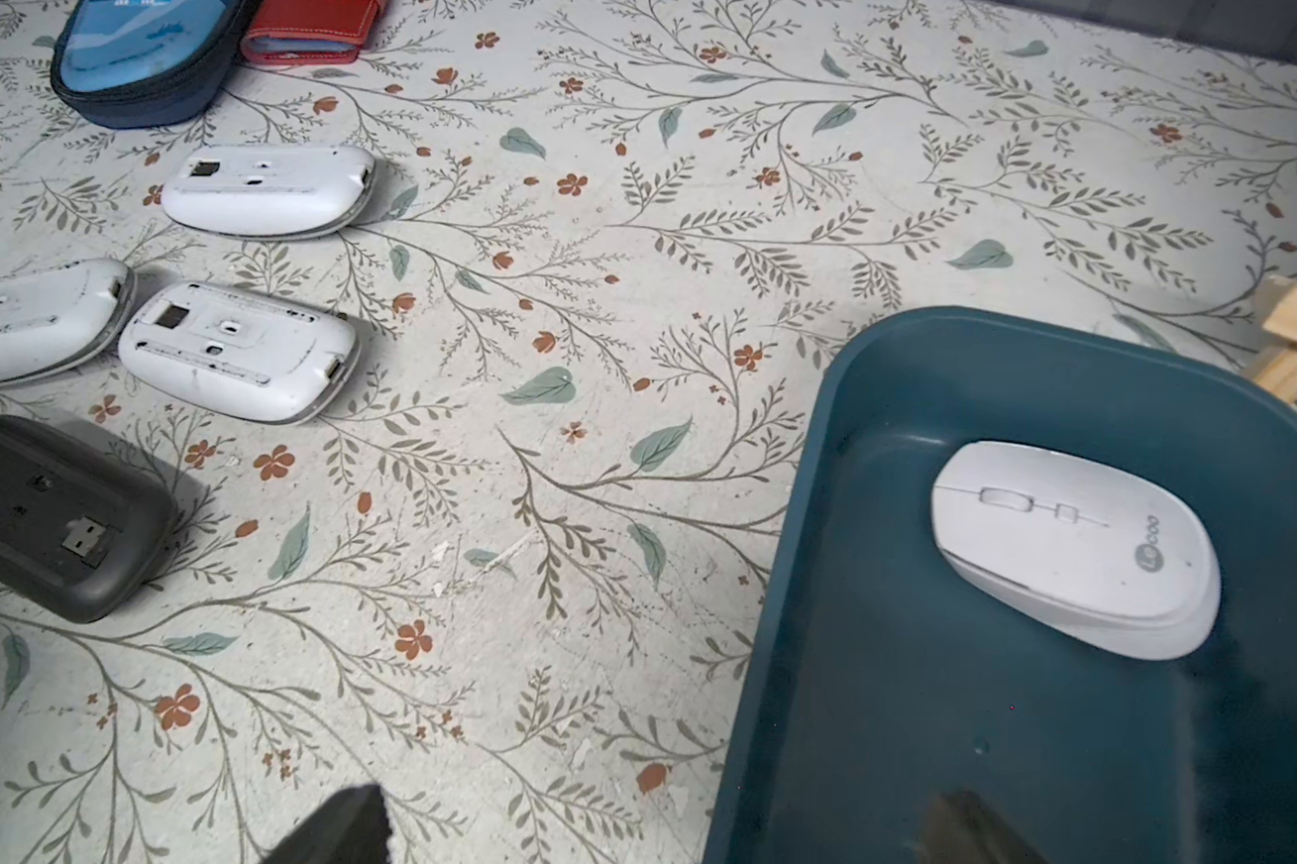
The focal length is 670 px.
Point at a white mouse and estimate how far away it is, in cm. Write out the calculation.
Position in the image: (1057, 532)
Endpoints: (1046, 623), (1108, 467)
Size in the image = sqrt((1108 - 1046)^2 + (623 - 467)^2) = 168 px
True size: about 5.7 cm
Distance = focal length * true size / size in the image = 670 * 5.7 / 168 = 22.7 cm
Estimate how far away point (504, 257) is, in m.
0.348
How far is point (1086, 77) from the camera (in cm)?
39.4
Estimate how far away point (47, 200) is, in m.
0.383
